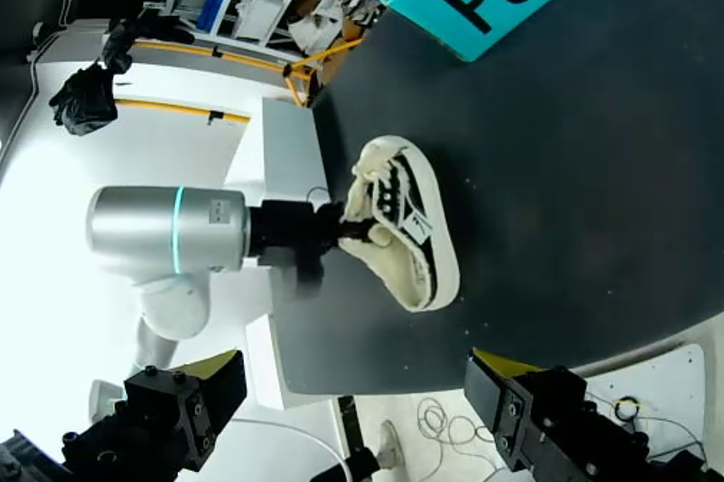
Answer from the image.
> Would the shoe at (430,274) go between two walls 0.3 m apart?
yes
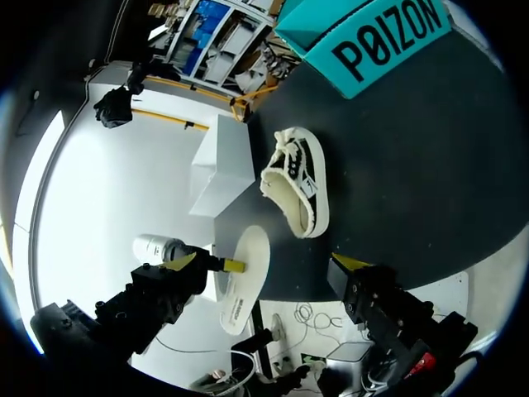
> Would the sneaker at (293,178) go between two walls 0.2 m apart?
yes
